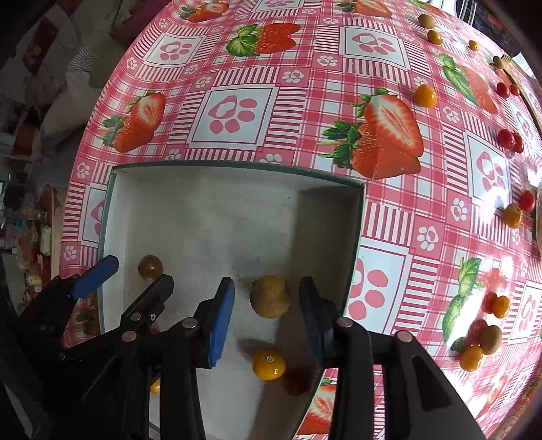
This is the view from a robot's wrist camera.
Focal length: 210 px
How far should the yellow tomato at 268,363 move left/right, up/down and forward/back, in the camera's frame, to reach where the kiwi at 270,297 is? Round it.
0 cm right, then 5 cm up, then 0 cm back
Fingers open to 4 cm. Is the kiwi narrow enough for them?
yes
